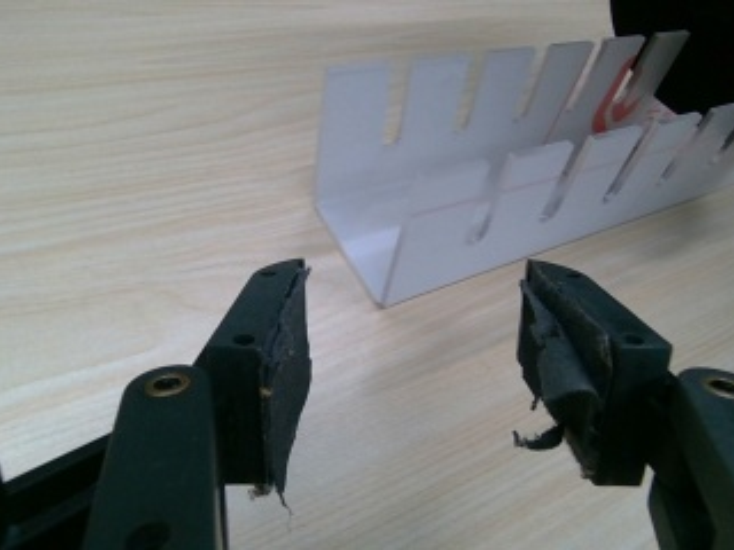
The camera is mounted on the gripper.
Tell me how much more distant the spot at (673, 303) is than the spot at (83, 365).
Answer: 0.062 m
Which is nearest the camera out of the spot at (588, 35) and the spot at (693, 239)?
Answer: the spot at (693, 239)
please estimate depth for the spot at (161, 266)
Answer: 0.196 m
What's the depth to the spot at (418, 436)?
Answer: 0.168 m
How far is the spot at (436, 74) from where the picture was taken?
Answer: 0.205 m
Q: distance between the spot at (693, 239) and the spot at (161, 266)?
Answer: 0.264 m
